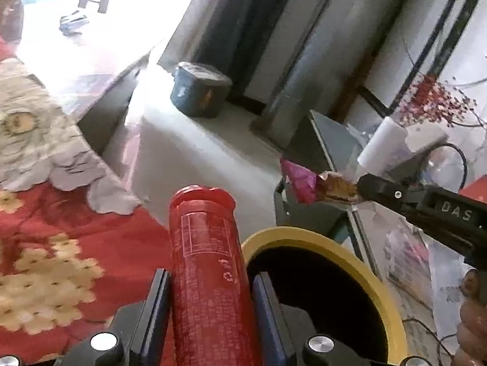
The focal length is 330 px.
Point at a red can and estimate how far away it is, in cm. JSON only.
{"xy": [210, 304], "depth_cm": 10.2}
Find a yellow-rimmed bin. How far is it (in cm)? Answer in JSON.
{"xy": [327, 256], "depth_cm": 45.6}
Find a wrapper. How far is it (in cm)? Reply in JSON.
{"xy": [314, 184], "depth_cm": 20.8}
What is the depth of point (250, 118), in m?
2.07
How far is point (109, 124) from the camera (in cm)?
112.4
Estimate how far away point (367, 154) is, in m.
0.99
